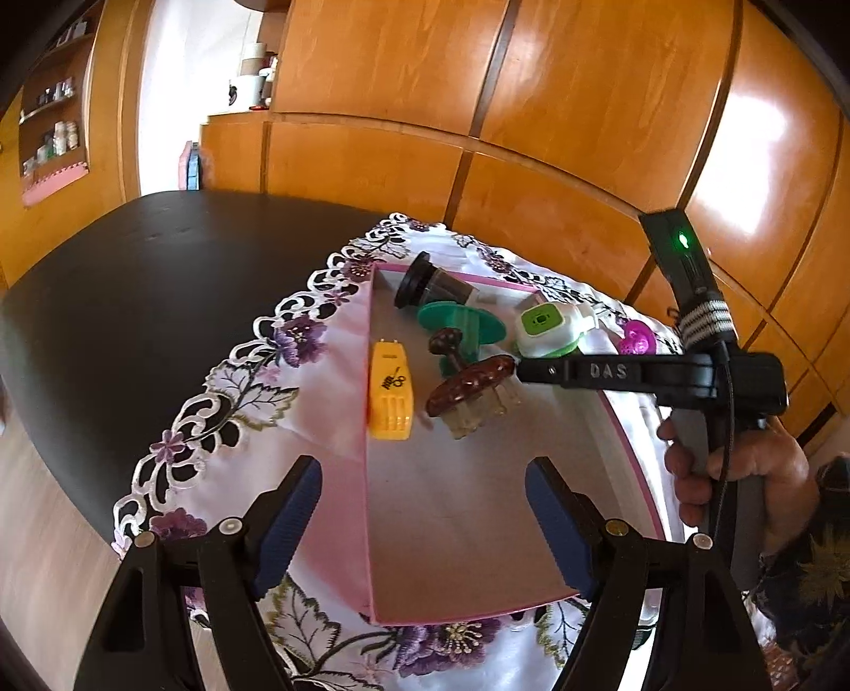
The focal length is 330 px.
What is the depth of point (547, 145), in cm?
40.3
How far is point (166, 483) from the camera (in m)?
0.146
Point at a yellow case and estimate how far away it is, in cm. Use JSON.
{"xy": [391, 387], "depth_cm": 19.7}
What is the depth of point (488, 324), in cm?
27.2
